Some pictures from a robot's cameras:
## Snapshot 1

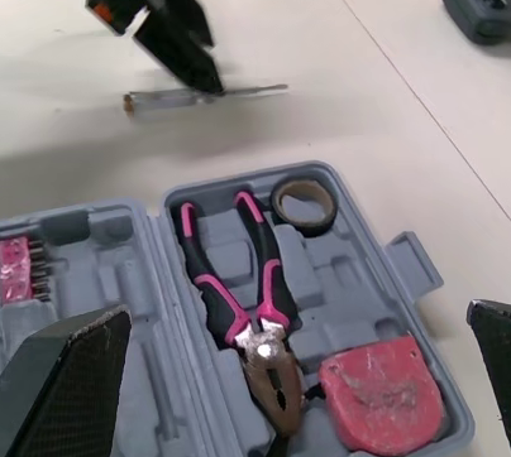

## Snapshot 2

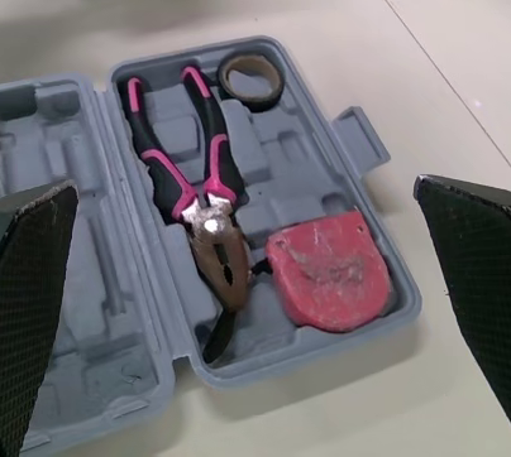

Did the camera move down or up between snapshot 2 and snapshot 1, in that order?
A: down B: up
B
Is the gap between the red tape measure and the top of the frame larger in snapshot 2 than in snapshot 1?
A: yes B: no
B
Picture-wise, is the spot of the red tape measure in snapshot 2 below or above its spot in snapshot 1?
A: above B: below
A
